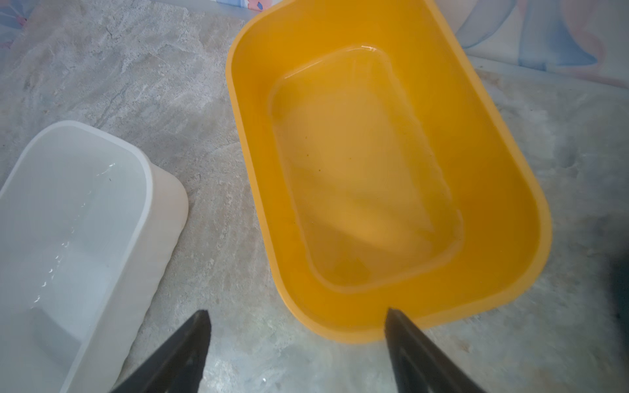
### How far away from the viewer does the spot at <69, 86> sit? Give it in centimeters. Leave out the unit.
31.6

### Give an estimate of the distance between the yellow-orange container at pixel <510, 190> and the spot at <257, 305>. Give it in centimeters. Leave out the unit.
20.8

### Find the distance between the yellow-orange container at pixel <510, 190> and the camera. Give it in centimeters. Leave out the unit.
13.6

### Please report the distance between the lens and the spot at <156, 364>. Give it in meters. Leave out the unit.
0.065

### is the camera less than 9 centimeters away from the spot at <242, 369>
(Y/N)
N

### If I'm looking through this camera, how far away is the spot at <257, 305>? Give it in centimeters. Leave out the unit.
20.4

